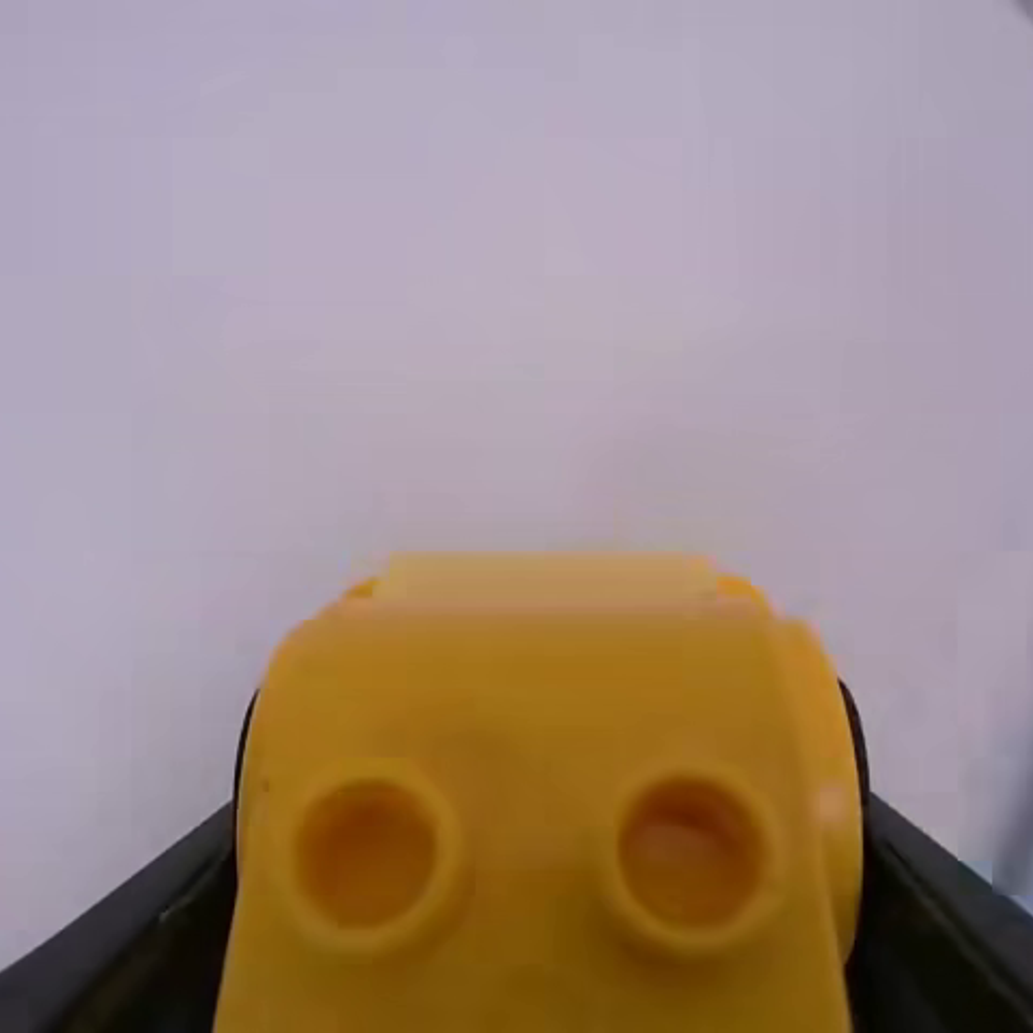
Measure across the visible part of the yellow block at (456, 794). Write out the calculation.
Real span: about 5.1 cm
Edges: (242, 794), (855, 794)
Span in pixels = 855 - 242 = 613 px
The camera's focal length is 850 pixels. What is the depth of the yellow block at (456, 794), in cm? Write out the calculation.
Distance from the camera = focal length * real span / span in pixels = 850 * 5.1 / 613 = 7.1 cm
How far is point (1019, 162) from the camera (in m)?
0.268
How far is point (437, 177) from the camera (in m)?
0.201
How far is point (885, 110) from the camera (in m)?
0.253
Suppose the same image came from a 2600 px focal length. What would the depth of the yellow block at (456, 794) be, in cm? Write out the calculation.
Distance from the camera = focal length * real span / span in pixels = 2600 * 5.1 / 613 = 21.6 cm
